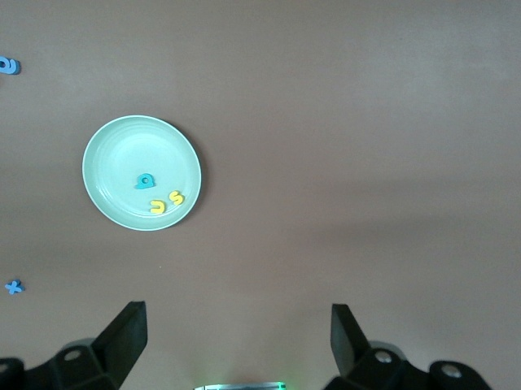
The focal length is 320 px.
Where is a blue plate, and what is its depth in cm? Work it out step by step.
Pixel: (140, 162)
Edges: (83, 173), (200, 173)
Apparent size = 200 - 83 = 117 px
Real size ~ 19.7 cm
Depth = focal length * real size / apparent size = 320 * 19.7 / 117 = 53.9 cm
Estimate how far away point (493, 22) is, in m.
0.515
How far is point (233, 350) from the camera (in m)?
0.653
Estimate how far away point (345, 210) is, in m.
0.585
